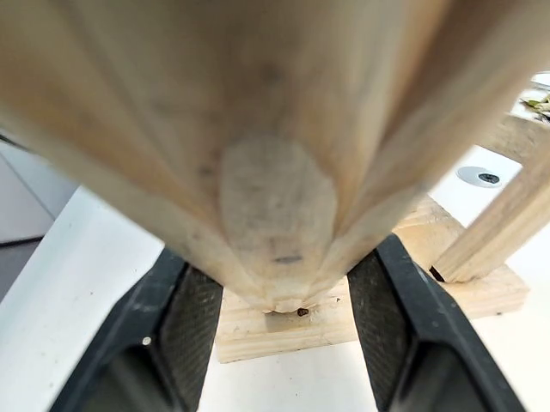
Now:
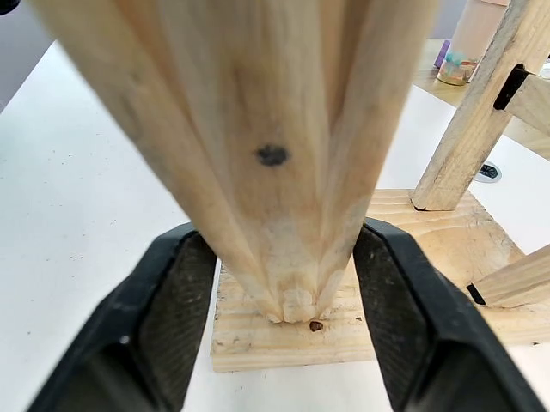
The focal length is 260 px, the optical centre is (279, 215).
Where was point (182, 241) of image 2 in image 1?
on the gripper
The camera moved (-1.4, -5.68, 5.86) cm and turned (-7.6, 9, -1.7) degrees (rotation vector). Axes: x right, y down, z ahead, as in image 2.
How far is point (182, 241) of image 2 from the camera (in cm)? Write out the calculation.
In image 1: it moves with the camera, so can't triangulate
Depth by eye ≈ 6.9 cm
